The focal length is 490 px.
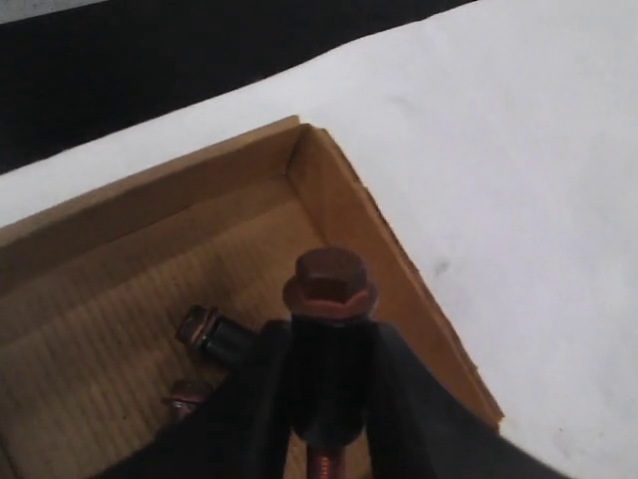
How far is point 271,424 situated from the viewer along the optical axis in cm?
8.4

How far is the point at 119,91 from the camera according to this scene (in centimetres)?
22.7

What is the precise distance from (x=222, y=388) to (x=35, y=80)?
191mm

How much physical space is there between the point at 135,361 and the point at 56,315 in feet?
0.112

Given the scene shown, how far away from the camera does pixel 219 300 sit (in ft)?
0.694

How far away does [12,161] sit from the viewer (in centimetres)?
20.1

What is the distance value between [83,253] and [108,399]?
0.186 feet

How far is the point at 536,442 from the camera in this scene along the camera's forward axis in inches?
9.68

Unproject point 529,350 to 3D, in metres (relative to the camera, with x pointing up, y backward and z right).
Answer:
(-0.070, -0.262, 0.111)

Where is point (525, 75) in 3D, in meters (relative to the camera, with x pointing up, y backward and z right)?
(0.095, -0.332, 0.138)

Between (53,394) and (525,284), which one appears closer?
(53,394)

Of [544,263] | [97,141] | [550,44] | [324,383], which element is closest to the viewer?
[324,383]

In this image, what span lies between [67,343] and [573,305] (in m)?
0.258

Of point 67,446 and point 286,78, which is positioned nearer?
point 67,446

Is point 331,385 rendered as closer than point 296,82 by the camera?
Yes

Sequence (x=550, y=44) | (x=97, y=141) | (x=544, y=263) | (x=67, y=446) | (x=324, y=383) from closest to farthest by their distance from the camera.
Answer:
1. (x=324, y=383)
2. (x=67, y=446)
3. (x=97, y=141)
4. (x=544, y=263)
5. (x=550, y=44)

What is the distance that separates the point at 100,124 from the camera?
0.719 feet

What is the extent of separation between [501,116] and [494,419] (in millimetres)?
189

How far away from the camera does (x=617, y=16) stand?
394 millimetres

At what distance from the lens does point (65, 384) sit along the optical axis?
182 mm

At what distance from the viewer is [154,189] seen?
18.5 cm

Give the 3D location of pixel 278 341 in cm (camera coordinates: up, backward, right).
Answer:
(-2.6, -10.2, -0.9)

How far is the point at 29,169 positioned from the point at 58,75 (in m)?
0.047
